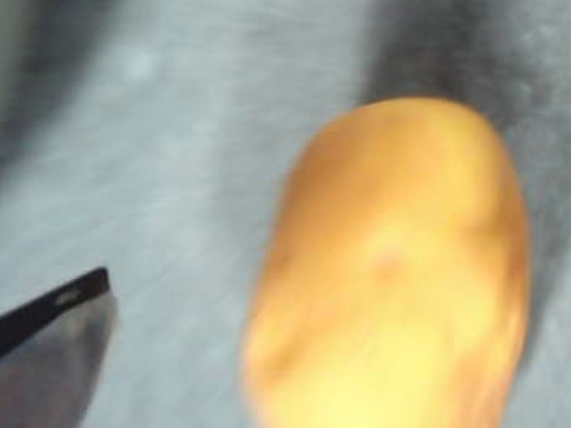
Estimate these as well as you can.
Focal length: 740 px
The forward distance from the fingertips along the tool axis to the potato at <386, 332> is 0.006 m.
